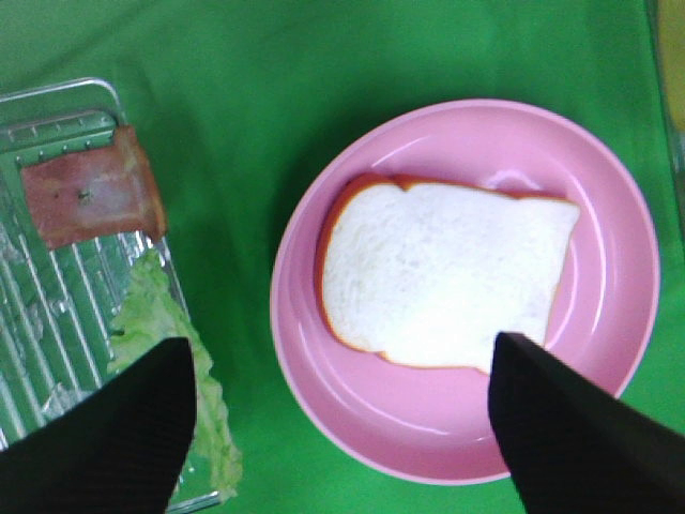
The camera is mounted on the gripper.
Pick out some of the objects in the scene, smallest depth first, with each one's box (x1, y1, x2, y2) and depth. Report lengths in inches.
brown meat slice: [21, 125, 167, 250], 10.3 in
green lettuce leaf: [108, 250, 242, 501], 10.5 in
white bread slice: [317, 173, 579, 374], 10.6 in
pink plate: [271, 100, 659, 485], 11.9 in
yellow object: [658, 0, 685, 132], 11.9 in

